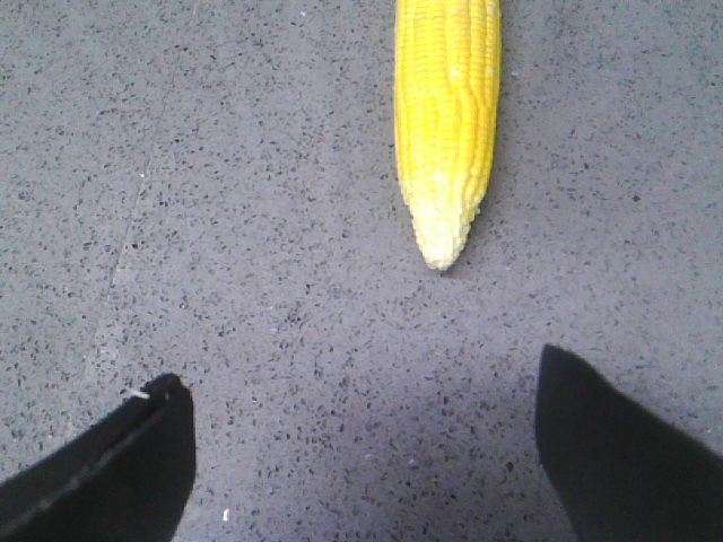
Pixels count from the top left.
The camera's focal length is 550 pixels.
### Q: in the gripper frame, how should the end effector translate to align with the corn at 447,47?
right by 1.4 inches, up by 2.8 inches

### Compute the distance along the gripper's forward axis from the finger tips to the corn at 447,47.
approximately 6.5 inches

